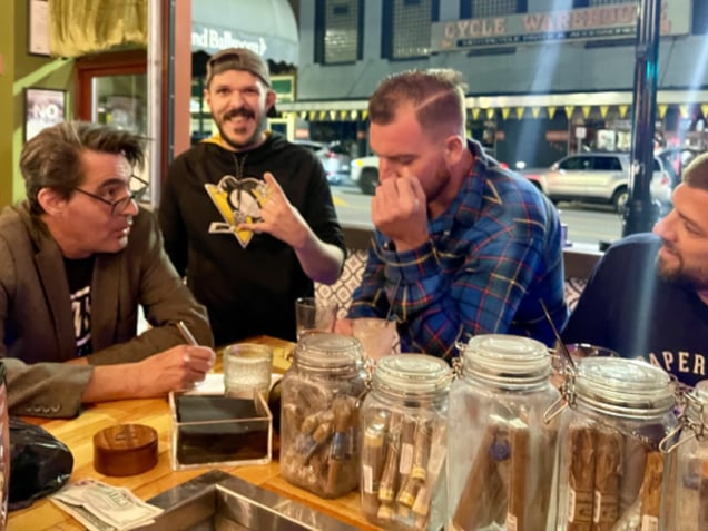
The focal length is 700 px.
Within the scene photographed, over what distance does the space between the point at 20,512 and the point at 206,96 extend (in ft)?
5.32

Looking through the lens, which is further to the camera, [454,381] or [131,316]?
[131,316]

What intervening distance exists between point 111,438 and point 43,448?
11 centimetres

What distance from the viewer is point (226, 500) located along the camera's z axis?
1.00m

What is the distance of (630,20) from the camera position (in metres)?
2.35

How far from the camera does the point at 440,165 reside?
1598mm

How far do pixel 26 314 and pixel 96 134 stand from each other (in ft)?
1.46

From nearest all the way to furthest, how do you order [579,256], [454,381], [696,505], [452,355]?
[696,505] → [454,381] → [452,355] → [579,256]

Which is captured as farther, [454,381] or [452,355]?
[452,355]

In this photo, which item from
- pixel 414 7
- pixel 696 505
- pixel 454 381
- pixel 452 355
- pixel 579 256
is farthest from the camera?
pixel 414 7

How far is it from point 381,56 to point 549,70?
777mm

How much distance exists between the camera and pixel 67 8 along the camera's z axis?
140 inches

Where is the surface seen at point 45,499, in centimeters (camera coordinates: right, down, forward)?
(-43, 32, 95)

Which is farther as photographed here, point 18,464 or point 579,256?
point 579,256

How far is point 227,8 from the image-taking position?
12.1 ft

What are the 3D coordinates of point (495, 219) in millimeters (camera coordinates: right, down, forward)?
(298, -96, 1504)

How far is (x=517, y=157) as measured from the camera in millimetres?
2698

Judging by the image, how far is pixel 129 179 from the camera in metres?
1.66

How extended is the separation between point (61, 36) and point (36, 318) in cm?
262

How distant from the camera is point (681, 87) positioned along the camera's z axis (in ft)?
7.19

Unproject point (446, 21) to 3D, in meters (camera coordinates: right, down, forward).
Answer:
(0.39, -1.03, 2.99)

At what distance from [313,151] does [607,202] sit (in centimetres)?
108

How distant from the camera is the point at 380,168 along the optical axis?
1648mm
